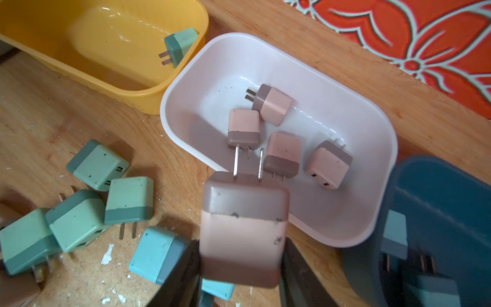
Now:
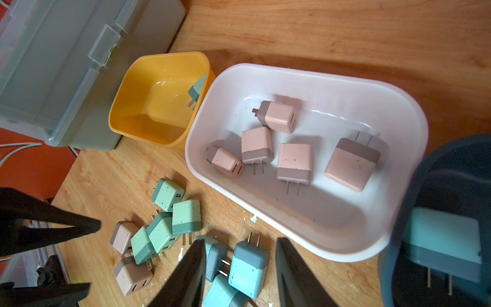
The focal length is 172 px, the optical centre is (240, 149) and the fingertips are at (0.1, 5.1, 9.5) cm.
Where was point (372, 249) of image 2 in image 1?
[362, 236]
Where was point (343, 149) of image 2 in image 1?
[328, 150]
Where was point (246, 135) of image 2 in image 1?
[236, 113]
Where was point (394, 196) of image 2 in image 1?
[372, 194]
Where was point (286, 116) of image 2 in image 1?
[285, 106]
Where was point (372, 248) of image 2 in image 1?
[361, 235]
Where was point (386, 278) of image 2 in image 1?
[376, 258]
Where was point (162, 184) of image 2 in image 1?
[93, 149]
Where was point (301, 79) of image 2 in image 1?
[307, 76]
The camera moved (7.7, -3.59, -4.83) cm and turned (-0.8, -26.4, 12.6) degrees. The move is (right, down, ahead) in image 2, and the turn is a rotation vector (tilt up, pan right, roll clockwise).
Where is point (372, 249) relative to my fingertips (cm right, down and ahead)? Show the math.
Same point in image 1: (362, 236)
Lens distortion: small
With the camera's turn undone = (362, 236) rotated by (0.8, 26.4, -12.6) degrees = (596, 236)
Parallax in x = 596 − 372 = 224 px
Pixels from centre = 596 − 240 = 356 px
Depth = (focal length × move right − pixels from centre × move ahead) ÷ parallax = (172 × 7.7 − 356 × (-4.83)) ÷ 224 = (1324.4 − (-1719.48)) ÷ 224 = 3043.88 ÷ 224 = 13.6 cm
Right of the camera ≈ 10.5 cm
Down from the camera ≈ 7.4 cm
From the fingertips = (right, down, depth) − fingertips = (10.5, 7.4, 13.6) − (0.1, 5.1, 9.5) = (10.4, 2.3, 4.1) cm
Would the fingertips close on that exact spot? no
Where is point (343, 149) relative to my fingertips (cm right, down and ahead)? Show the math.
Same point in image 1: (328, 150)
Lens distortion: small
With the camera's turn undone = (328, 150) rotated by (0.8, 26.4, -12.6) degrees = (468, 107)
Parallax in x = 468 − 343 = 125 px
Pixels from centre = 468 − 240 = 228 px
Depth = (focal length × move right − pixels from centre × move ahead) ÷ parallax = (172 × 7.7 − 228 × (-4.83)) ÷ 125 = (1324.4 − (-1101.24)) ÷ 125 = 2425.64 ÷ 125 = 19.4 cm
Right of the camera = (x − centre x) × depth ÷ focal length = (343 − 240) × 19.4 ÷ 172 = 11.6 cm
Down from the camera = (y − centre y) × depth ÷ focal length = (149 − 149) × 19.4 ÷ 172 = 0.0 cm
From the fingertips = (right, down, depth) − fingertips = (11.6, 0.0, 19.4) − (0.1, 5.1, 9.5) = (11.5, -5.1, 9.9) cm
Would the fingertips close on that exact spot? no
